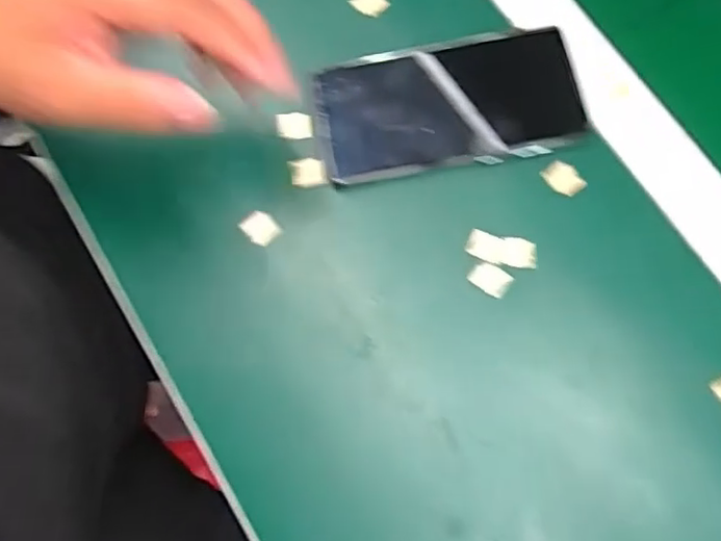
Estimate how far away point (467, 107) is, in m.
0.411
